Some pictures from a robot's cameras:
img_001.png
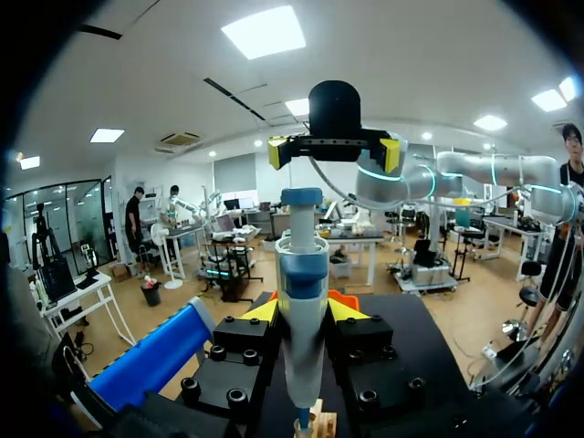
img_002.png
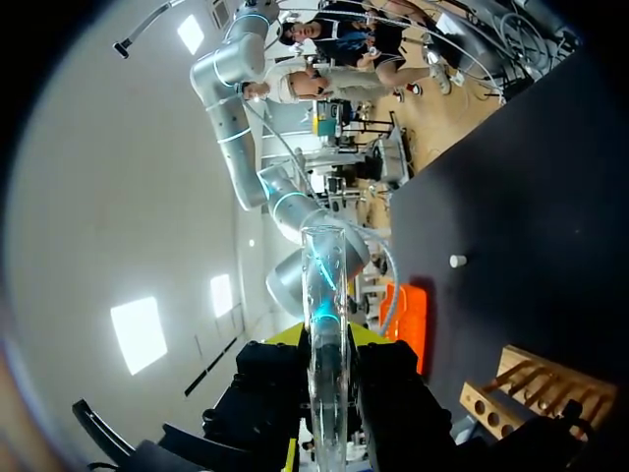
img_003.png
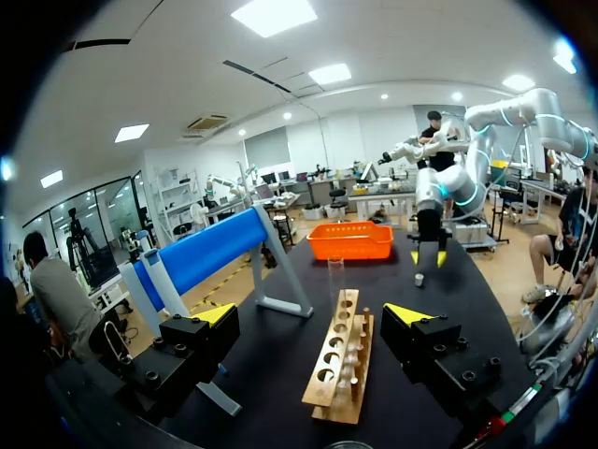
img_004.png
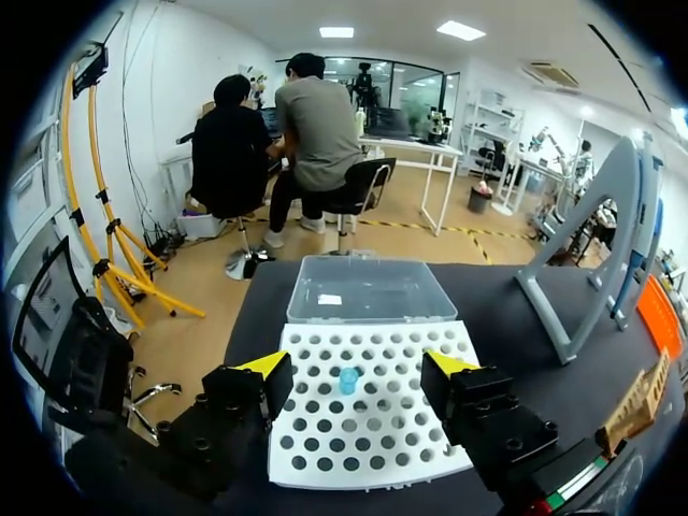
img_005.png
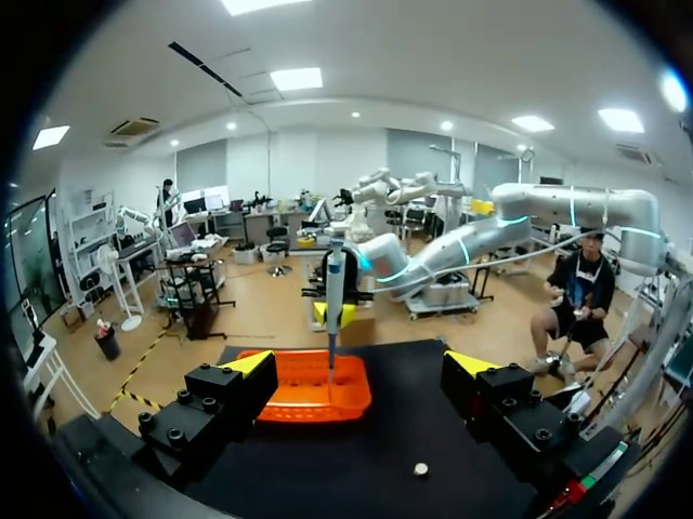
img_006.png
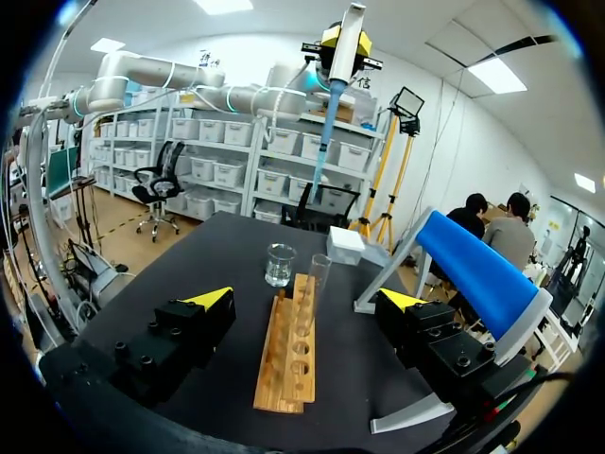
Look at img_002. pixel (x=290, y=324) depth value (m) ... 5.33
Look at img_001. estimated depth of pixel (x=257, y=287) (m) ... 2.42
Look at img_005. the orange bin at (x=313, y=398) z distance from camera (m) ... 0.47
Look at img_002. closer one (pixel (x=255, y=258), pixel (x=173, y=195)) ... pixel (x=173, y=195)
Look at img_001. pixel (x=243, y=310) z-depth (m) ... 1.88
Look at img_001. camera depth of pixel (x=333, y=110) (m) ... 0.21
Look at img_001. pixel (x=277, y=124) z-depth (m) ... 3.50
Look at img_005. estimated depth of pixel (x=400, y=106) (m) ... 2.88
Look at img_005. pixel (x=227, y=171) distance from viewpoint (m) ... 4.32
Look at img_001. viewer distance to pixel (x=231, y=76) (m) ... 1.57
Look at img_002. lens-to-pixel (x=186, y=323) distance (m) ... 1.93
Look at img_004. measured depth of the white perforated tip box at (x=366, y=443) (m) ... 0.09
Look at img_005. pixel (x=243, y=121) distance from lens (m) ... 3.13
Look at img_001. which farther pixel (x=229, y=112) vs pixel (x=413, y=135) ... pixel (x=413, y=135)
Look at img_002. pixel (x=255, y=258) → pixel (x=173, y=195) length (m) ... 2.89
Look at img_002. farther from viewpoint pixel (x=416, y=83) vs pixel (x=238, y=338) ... pixel (x=238, y=338)
